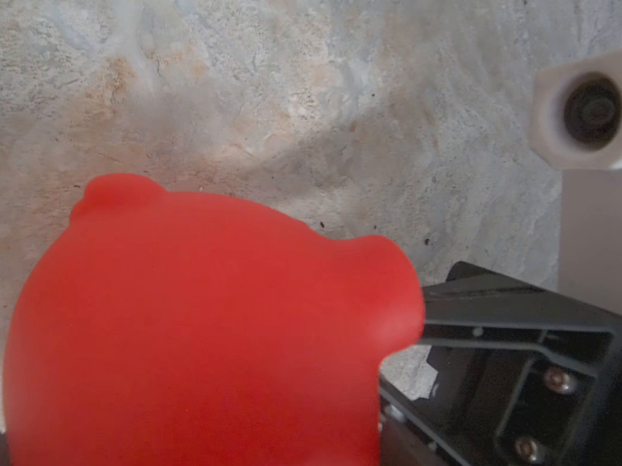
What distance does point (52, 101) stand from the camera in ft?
0.395

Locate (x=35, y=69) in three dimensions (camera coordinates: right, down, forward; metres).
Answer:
(-0.095, -0.054, 0.116)

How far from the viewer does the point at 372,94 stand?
20.5cm

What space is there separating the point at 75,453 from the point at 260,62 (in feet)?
0.488

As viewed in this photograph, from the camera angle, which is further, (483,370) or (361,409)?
(483,370)

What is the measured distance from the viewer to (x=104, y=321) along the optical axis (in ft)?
0.231

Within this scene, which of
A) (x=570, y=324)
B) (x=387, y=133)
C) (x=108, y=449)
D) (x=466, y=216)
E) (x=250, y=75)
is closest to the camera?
(x=108, y=449)

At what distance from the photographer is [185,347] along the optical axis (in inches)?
2.87

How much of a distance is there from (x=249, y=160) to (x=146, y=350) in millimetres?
111

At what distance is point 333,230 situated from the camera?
7.90 inches

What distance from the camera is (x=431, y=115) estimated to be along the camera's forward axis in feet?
0.752

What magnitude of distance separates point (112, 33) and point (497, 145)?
0.217m

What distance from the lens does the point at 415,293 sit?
10.5cm

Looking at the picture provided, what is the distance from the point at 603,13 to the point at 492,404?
26.9 cm

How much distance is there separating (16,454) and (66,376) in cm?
2.1

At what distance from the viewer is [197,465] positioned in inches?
2.86

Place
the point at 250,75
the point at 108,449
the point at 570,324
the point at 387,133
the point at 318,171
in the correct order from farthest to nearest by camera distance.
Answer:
the point at 387,133 → the point at 318,171 → the point at 250,75 → the point at 570,324 → the point at 108,449

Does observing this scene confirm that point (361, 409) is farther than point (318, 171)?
No

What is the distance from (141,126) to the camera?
140mm

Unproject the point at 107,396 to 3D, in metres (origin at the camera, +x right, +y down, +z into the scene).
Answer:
(-0.038, 0.029, 0.069)

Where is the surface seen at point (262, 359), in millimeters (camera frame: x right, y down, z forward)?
(-10, 23, 78)

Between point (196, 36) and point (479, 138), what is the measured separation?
0.169 m

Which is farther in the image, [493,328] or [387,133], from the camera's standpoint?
[387,133]
